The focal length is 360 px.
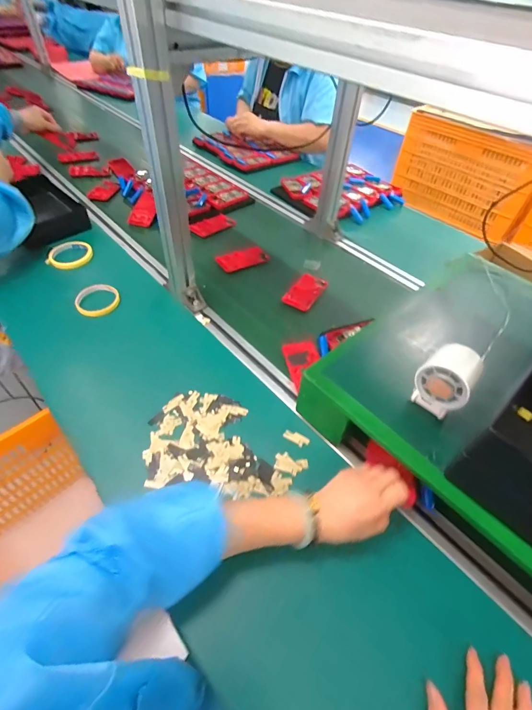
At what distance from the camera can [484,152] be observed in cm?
149.2

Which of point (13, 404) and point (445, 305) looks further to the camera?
point (13, 404)

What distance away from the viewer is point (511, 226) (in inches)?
62.65

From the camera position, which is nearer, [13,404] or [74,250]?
[74,250]

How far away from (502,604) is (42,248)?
1.068m

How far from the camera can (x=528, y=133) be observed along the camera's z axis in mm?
308

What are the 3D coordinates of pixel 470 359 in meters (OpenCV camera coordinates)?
(0.250, 0.006, 0.435)

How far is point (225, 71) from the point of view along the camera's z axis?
223.2 cm

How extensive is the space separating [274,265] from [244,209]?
26.3 cm

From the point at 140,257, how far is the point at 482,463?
2.557 ft

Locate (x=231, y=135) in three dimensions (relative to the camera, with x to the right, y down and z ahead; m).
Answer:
(-0.126, -0.794, 1.286)

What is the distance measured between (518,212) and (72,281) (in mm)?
1765

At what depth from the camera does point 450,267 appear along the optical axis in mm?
753

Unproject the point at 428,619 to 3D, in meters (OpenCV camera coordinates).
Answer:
(0.185, 0.300, 0.405)

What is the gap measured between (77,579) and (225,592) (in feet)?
0.649

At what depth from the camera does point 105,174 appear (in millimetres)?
1078

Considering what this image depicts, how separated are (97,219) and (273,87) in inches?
32.40

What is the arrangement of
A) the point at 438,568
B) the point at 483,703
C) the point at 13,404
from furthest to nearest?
the point at 13,404 > the point at 438,568 > the point at 483,703

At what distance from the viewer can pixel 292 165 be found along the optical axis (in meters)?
1.239

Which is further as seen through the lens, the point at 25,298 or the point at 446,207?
the point at 446,207

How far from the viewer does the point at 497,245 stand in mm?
852

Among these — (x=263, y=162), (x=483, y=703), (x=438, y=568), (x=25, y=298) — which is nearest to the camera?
(x=483, y=703)

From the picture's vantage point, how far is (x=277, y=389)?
624mm
